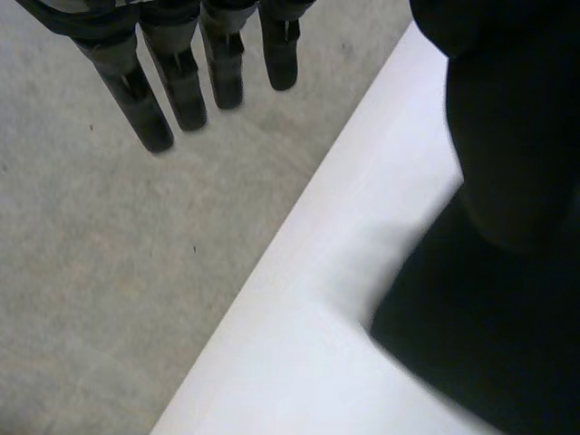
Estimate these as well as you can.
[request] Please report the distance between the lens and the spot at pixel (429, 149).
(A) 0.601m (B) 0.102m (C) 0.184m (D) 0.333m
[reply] D
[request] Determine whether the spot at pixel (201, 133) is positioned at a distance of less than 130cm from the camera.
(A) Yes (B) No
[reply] A
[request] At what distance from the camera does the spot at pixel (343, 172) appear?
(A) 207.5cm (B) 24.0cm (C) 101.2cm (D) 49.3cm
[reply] D
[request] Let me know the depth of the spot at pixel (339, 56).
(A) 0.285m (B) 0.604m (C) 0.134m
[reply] B
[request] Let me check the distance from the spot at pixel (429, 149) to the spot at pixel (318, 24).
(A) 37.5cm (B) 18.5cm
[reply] A
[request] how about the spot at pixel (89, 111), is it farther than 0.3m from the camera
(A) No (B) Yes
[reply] B
